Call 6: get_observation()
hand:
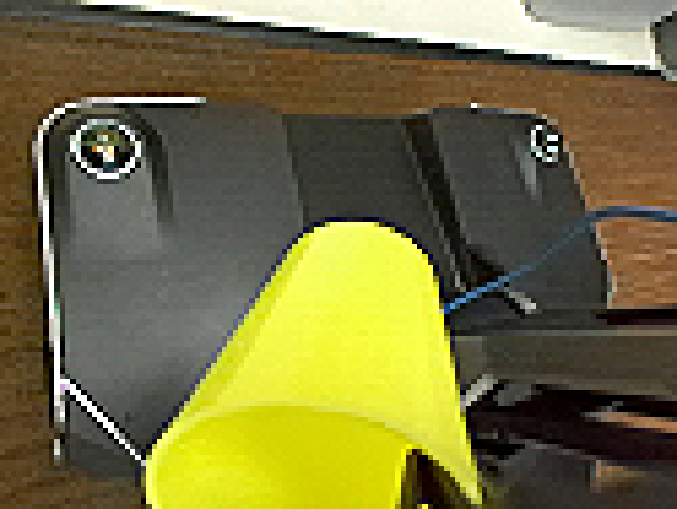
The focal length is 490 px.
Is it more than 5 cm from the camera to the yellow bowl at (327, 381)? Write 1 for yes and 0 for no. 1
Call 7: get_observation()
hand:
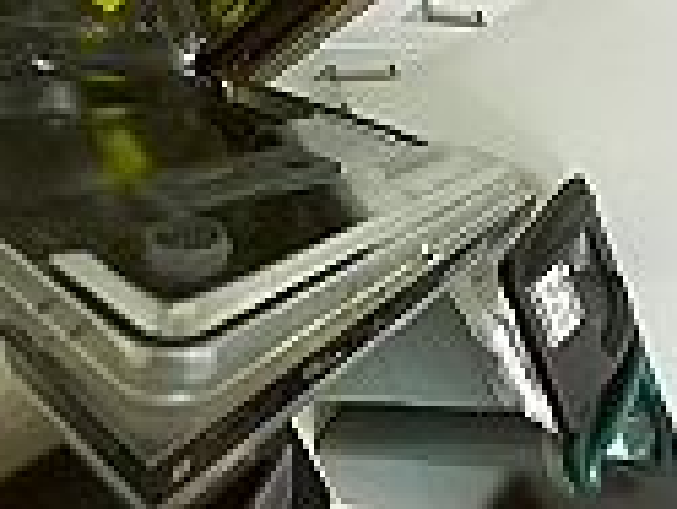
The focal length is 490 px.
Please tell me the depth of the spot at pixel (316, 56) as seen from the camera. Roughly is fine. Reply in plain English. Relative to the camera, the spot at pixel (316, 56) sits at a depth of 101 cm.
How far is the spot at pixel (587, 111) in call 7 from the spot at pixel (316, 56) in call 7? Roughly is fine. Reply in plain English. Between the spot at pixel (587, 111) in call 7 and the spot at pixel (316, 56) in call 7, the distance is 65 cm.
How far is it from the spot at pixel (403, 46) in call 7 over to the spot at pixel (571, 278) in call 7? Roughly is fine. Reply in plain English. Measured in 3D, the distance from the spot at pixel (403, 46) in call 7 to the spot at pixel (571, 278) in call 7 is 68 cm.
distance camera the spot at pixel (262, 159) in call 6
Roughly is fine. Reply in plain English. The range from the camera to the spot at pixel (262, 159) in call 6 is 50 cm.
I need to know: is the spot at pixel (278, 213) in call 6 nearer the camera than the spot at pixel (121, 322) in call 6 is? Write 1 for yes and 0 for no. 0
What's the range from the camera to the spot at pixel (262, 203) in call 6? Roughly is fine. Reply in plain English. The z-distance from the camera to the spot at pixel (262, 203) in call 6 is 49 cm.
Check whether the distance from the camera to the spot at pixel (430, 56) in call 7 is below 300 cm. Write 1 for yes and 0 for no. 1
